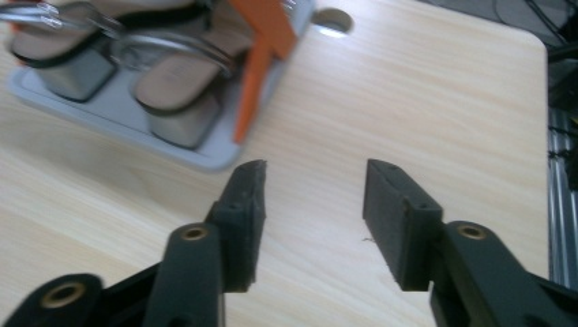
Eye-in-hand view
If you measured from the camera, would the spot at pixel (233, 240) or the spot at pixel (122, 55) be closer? spot at pixel (233, 240)
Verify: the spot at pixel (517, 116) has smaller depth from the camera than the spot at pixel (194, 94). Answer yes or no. no
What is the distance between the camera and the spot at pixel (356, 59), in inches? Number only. 12.9
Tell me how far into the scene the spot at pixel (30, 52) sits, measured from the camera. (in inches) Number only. 9.2
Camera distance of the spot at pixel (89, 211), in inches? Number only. 9.6
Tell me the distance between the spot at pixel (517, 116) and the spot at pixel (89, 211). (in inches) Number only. 16.4
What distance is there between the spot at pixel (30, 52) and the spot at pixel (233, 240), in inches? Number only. 10.6
